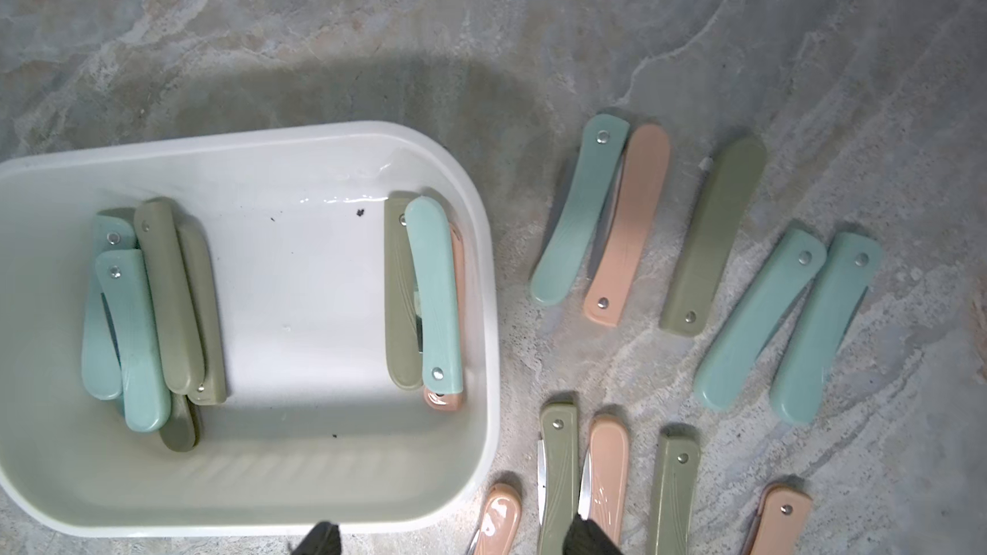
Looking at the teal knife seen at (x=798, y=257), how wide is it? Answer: approx. 2.4 cm
